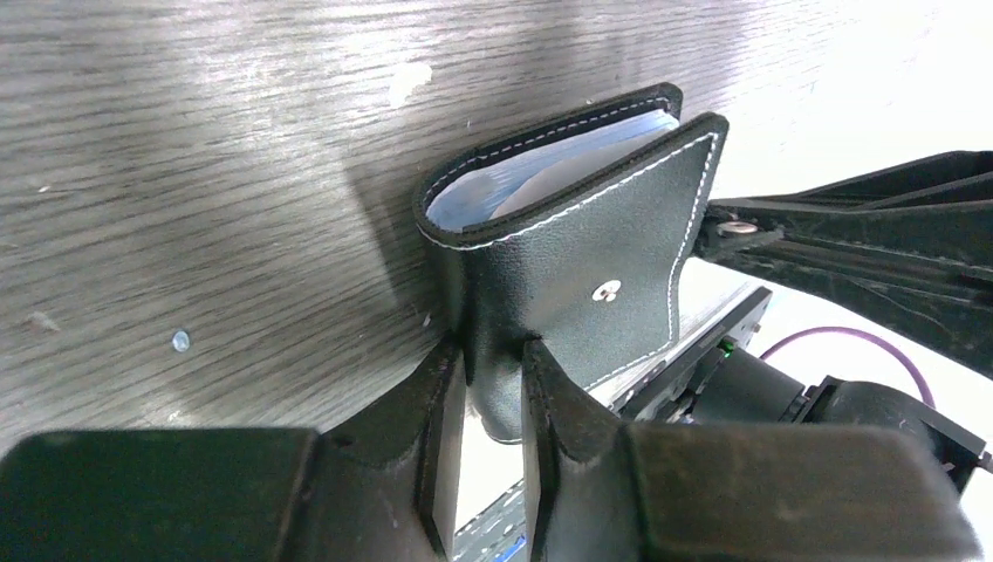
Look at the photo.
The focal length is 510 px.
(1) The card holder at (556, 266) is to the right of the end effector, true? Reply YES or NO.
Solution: YES
